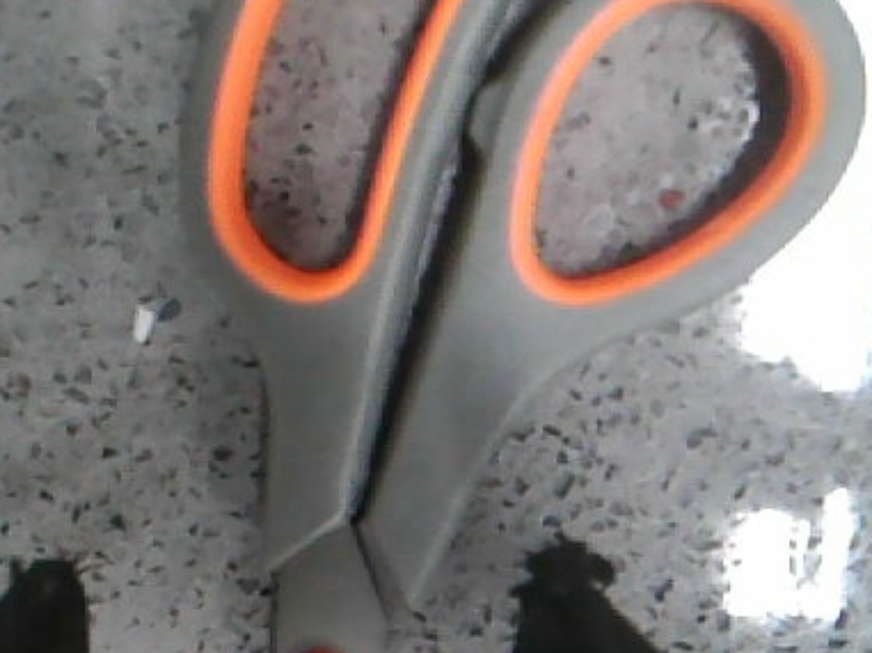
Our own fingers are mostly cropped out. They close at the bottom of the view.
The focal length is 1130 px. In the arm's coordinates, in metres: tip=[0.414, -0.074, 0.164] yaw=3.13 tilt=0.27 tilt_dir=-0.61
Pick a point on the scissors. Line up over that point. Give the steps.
Scissors: pixel (401, 376)
Going straight down, the gripper lands at: (353, 522)
Error right in the picture ≈ 0.005 m
Error up in the picture ≈ 0.019 m
Picture right, in the arm's axes = (cos(yaw), sin(yaw)) = (cos(3.13), sin(3.13)) = (-1.000, 0.012)
Picture up, in the arm's axes = (-sin(yaw), cos(yaw)) = (-0.012, -1.000)
Move = error right × picture right + error up × picture up = 0.005 × (-1.000, 0.012) + 0.019 × (-0.012, -1.000) = (-0.005, -0.019) m
Target = tip + move = (0.414, -0.074) + (-0.005, -0.019) = (0.409, -0.093) m
Length of the move = √((-0.005)² + (-0.019)²) = 0.01965 m
Already lined up (within 0.02 m)? 0.01965 < 0.02, so yes
